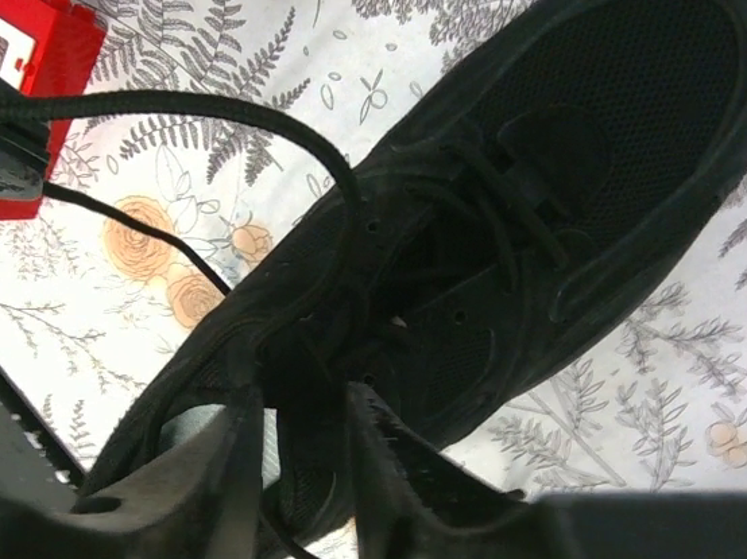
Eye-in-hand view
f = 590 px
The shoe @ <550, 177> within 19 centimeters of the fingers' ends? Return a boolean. true
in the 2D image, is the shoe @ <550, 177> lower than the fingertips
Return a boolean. false
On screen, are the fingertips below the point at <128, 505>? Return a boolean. false
